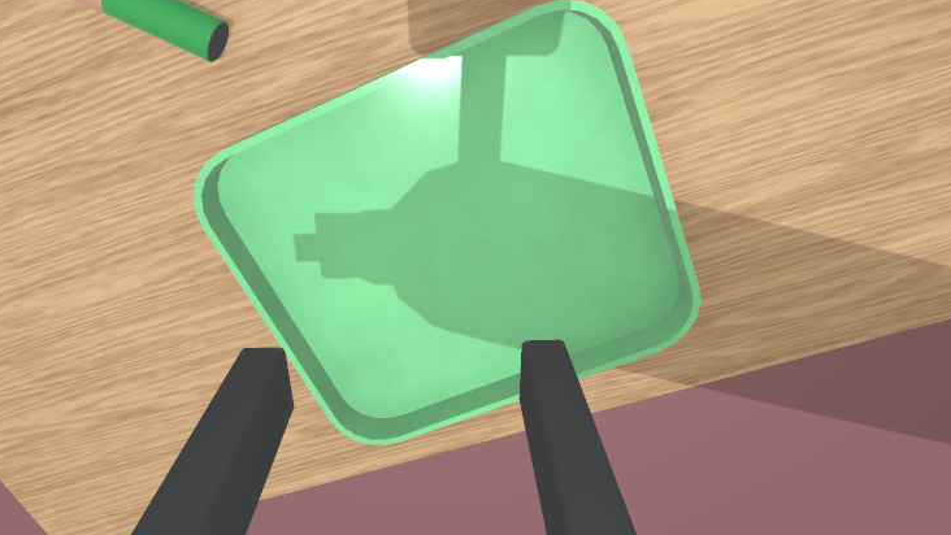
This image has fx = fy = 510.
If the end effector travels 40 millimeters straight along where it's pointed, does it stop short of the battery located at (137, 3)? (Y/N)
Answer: Y.
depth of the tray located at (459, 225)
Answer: Relative to the camera, the tray located at (459, 225) sits at a depth of 197 millimeters.
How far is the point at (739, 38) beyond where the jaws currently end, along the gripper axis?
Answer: For the fingertips to be even with the point at (739, 38), the arm must advance 84 millimeters.
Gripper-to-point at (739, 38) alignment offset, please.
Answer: Aligning the claw with the point at (739, 38) in the gripper frame takes 112 millimeters to the right and 71 millimeters up.
